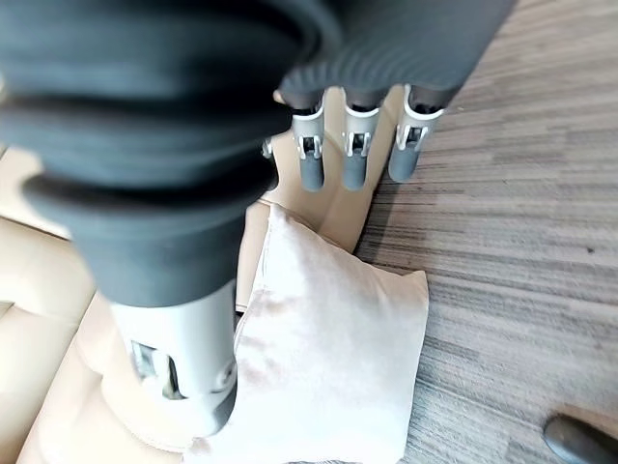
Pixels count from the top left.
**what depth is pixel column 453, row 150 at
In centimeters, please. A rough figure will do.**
74

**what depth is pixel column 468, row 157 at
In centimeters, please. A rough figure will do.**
71

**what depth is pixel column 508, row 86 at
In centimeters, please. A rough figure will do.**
71

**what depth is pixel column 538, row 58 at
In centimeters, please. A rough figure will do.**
69

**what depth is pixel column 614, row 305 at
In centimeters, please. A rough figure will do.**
48

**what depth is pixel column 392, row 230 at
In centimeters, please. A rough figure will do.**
76

